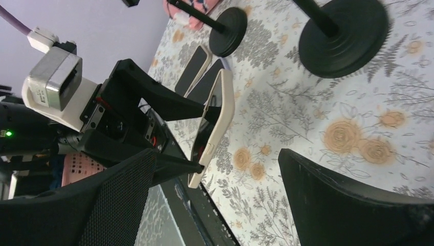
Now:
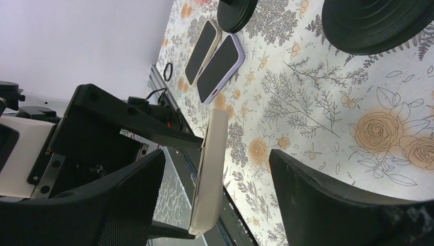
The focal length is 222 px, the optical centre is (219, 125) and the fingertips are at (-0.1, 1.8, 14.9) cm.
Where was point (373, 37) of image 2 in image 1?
[336, 64]
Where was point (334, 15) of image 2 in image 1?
[307, 46]
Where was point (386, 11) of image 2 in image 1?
[345, 45]
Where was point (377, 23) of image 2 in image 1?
[340, 54]
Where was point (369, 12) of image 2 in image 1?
[333, 46]
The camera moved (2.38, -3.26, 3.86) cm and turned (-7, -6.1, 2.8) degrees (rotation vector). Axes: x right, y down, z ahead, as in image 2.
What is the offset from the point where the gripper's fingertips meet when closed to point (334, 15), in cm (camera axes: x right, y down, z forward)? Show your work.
Match in image 1: (307, 46)
Lens distortion: small, but the point shifts too little to triangulate reliably
Depth by eye ~ 25.1 cm
Right of the camera ~ 13.2 cm
Down from the camera ~ -12.6 cm
From the fingertips = (right, down, depth) - fingertips = (13.2, -12.6, 25.1) - (-0.1, 1.8, 14.9) = (13.3, -14.4, 10.2) cm
Between the fingers? no
